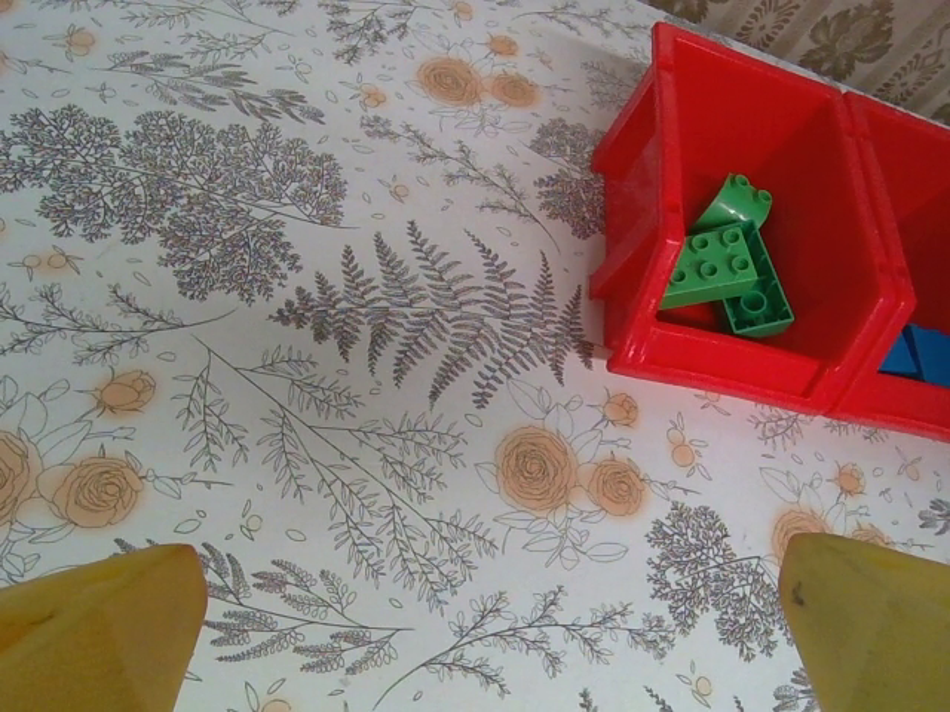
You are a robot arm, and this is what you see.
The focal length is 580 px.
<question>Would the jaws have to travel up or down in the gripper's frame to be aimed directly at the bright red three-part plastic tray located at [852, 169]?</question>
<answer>up</answer>
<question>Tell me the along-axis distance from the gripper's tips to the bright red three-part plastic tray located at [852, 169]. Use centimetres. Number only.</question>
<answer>24.0</answer>
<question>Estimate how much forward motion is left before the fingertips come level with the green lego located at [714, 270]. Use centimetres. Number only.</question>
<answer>21.7</answer>
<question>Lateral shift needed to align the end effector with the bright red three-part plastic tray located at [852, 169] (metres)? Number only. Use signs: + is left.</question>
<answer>-0.190</answer>
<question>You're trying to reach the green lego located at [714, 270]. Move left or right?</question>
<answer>right</answer>
